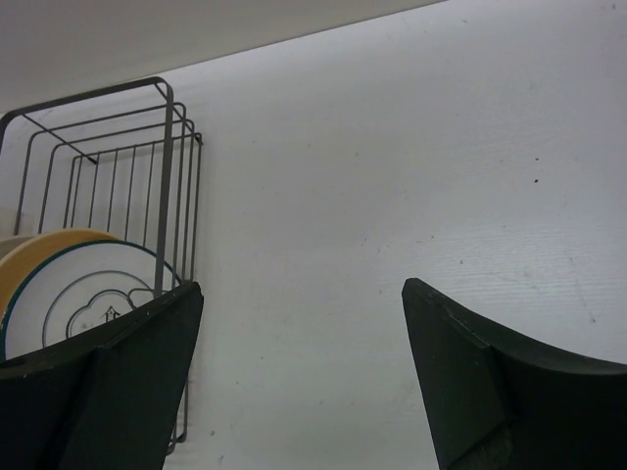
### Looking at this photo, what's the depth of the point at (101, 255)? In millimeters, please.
380

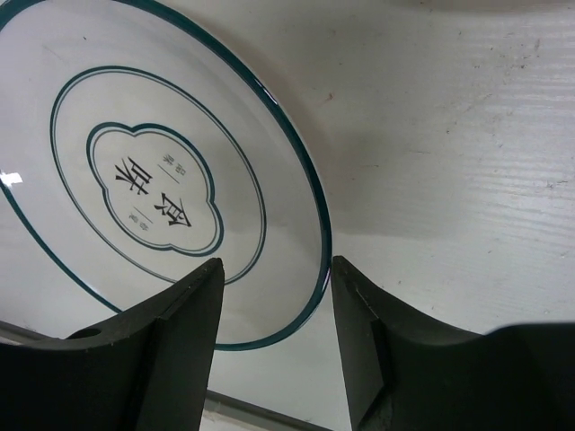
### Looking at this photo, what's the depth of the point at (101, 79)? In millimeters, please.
152

